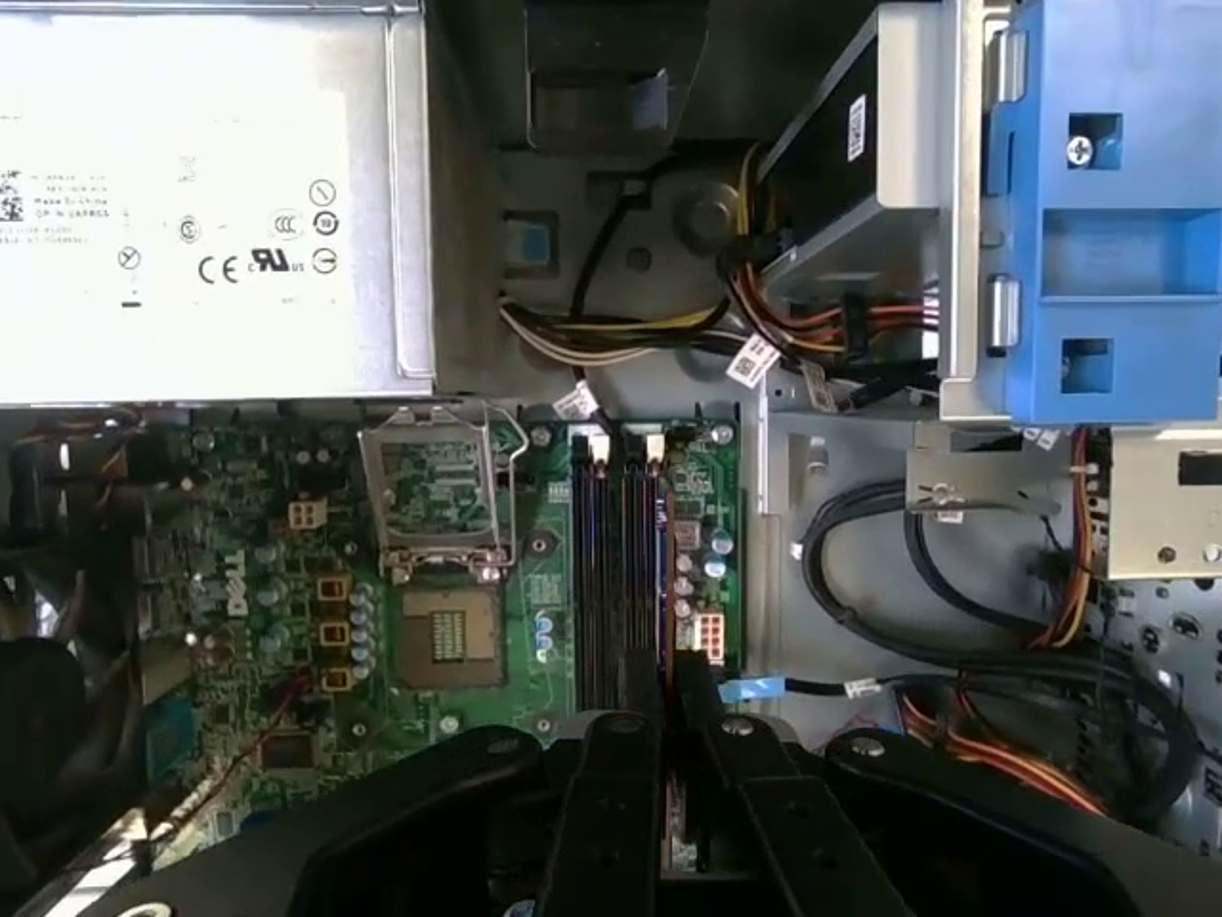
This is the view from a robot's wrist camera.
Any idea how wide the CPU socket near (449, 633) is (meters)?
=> Just about 0.043 meters.
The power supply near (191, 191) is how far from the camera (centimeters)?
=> The depth is 15.0 centimeters.
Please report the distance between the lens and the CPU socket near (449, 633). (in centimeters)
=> I'd estimate 30.4 centimeters.
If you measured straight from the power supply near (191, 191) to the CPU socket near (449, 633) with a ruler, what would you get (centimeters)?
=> Roughly 19.7 centimeters in a straight line.
